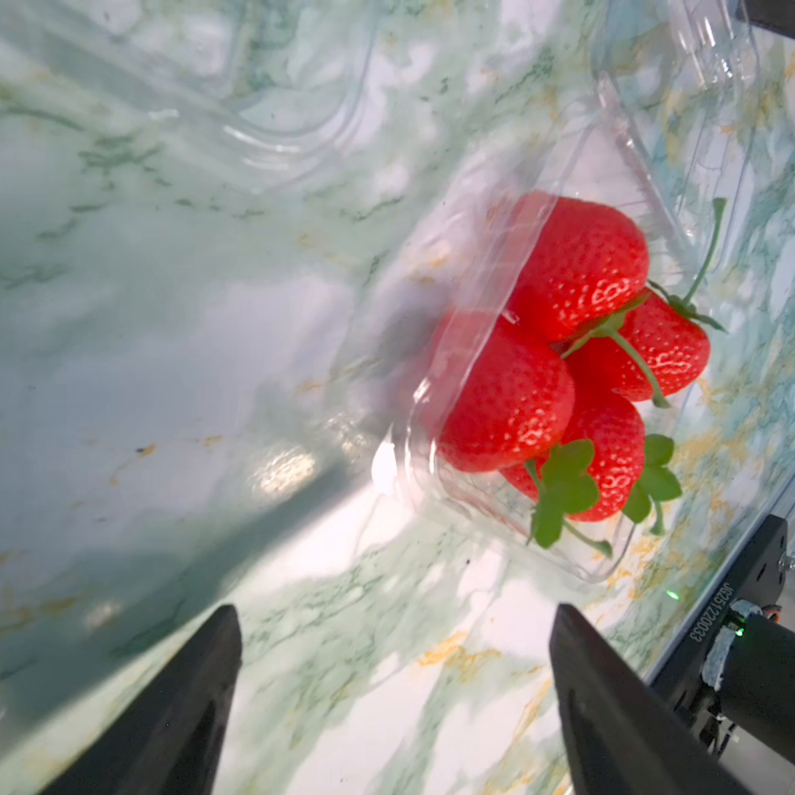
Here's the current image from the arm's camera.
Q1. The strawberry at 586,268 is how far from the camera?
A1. Roughly 11.7 cm

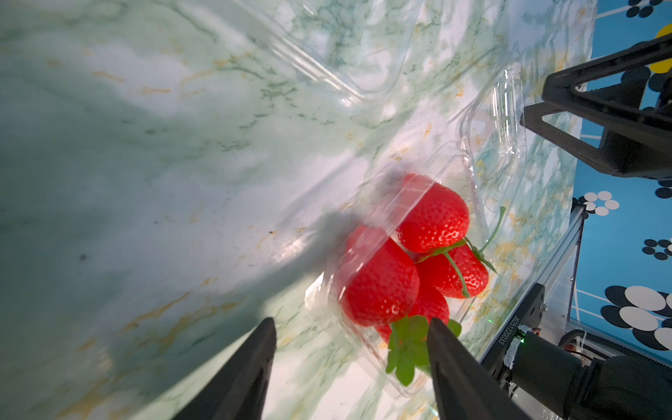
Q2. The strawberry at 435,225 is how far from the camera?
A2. Roughly 12.6 cm

